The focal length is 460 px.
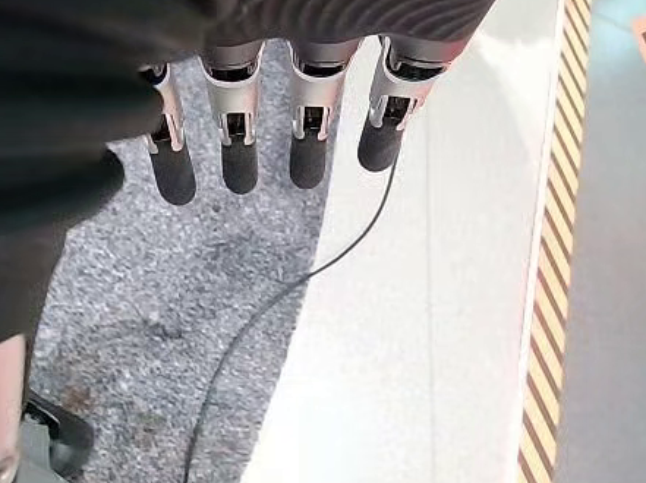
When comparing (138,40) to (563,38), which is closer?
(138,40)

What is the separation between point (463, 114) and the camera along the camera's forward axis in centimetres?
91.7

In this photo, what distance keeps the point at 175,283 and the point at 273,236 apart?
15.1 centimetres

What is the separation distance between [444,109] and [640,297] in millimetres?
575

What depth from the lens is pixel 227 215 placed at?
597 mm

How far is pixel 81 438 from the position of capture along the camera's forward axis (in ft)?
1.403

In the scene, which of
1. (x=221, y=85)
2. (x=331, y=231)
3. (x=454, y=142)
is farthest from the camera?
(x=454, y=142)

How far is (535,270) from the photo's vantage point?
2.950 ft

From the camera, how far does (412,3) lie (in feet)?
0.326

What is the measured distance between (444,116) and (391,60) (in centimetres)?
79.6

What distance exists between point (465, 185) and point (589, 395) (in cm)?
43.6

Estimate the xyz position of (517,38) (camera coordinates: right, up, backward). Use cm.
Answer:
(39.9, 41.6, -107.3)

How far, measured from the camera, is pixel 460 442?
2.298ft

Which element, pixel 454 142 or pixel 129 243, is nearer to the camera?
pixel 129 243

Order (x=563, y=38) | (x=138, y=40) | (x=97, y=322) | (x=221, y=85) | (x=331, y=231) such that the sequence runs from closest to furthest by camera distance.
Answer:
(x=138, y=40) < (x=221, y=85) < (x=97, y=322) < (x=331, y=231) < (x=563, y=38)

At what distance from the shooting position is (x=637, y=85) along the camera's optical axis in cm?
126.6

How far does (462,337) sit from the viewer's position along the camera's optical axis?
0.762m

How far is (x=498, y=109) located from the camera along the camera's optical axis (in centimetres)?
97.4

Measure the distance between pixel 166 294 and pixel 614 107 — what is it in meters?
1.123

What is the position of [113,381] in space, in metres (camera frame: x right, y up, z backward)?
(-0.225, -0.152, -0.472)

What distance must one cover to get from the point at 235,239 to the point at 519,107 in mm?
696

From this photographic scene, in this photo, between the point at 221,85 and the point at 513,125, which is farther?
the point at 513,125

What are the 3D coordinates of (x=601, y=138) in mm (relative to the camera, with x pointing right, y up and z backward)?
(598, 218, -1123)
